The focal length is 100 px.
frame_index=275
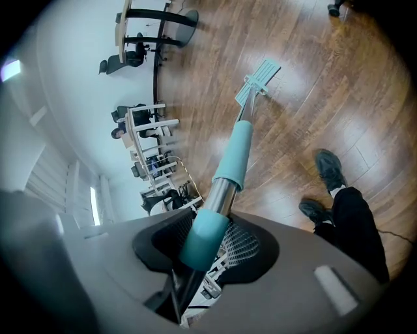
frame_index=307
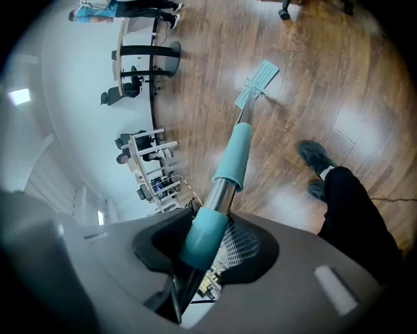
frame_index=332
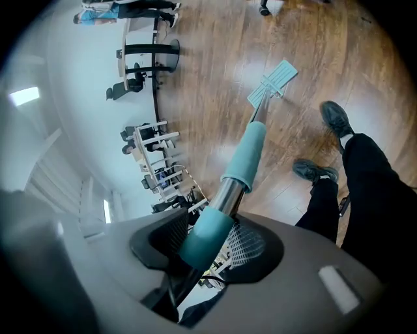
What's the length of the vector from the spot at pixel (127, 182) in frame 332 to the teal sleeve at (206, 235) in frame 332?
320.9 cm

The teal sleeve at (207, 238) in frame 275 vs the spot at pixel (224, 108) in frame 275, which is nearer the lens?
the teal sleeve at (207, 238) in frame 275

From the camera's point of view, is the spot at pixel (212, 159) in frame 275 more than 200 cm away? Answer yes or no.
no

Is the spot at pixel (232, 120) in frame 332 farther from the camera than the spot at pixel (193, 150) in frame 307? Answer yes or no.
no

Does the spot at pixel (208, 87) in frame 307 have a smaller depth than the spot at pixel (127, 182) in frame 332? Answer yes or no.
yes

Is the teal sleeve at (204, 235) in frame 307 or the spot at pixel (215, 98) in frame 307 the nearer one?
the teal sleeve at (204, 235) in frame 307

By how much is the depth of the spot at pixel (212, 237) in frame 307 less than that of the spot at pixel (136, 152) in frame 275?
119.5 cm

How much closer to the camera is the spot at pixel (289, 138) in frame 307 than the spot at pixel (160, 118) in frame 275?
121.8 cm

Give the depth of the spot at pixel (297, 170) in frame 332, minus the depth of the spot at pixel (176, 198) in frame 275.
-105.7 cm

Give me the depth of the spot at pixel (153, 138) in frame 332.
115.5 cm

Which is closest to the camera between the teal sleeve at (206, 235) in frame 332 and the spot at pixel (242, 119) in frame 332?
the teal sleeve at (206, 235) in frame 332

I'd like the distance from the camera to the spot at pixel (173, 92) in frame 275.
101.0 cm

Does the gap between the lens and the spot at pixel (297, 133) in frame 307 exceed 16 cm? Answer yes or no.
yes

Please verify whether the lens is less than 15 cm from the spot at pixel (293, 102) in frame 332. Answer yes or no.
no

